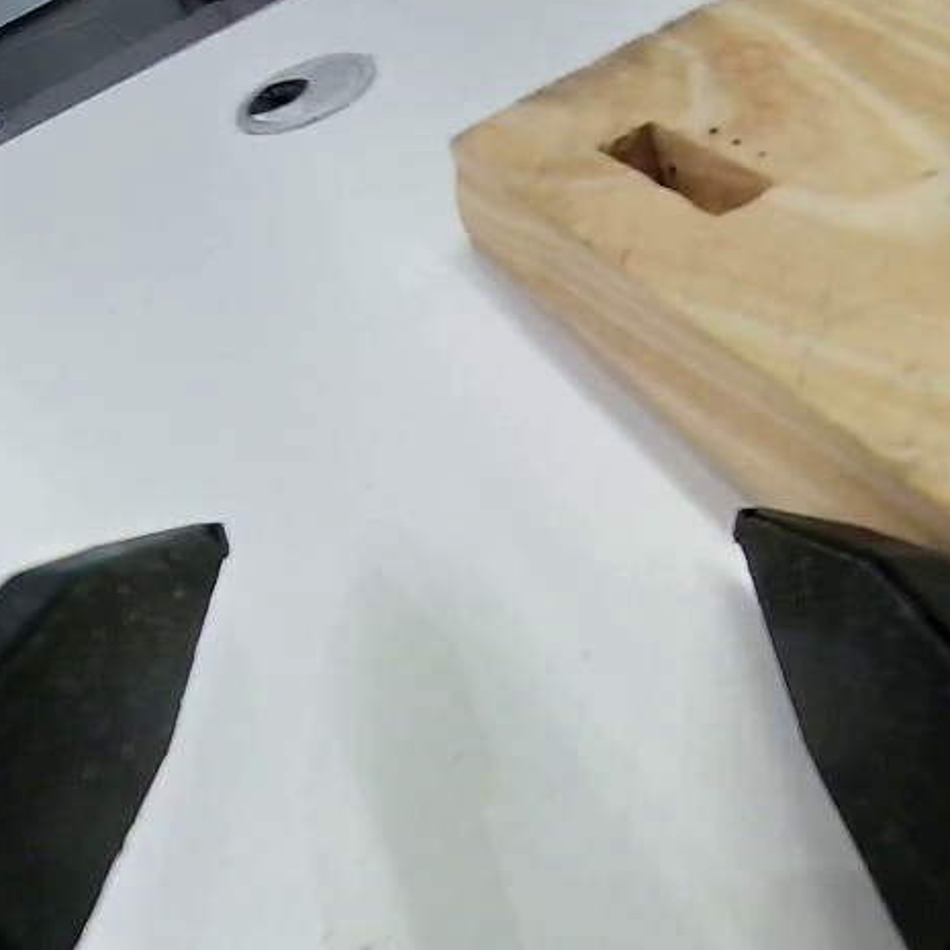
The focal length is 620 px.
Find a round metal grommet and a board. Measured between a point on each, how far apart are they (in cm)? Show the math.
Round metal grommet: pixel (303, 95), depth ≈ 27.0 cm
Board: pixel (789, 207), depth ≈ 11.8 cm
Offset across the image ≈ 17.5 cm
Depth offset = 27.0 − 11.8 = 15.2 cm
Straight-line distance = √(offset across the image² + depth offset²) = √(17.5² + 15.2²) = 23.2 cm
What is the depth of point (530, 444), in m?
0.141
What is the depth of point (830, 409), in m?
0.091
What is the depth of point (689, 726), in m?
0.101
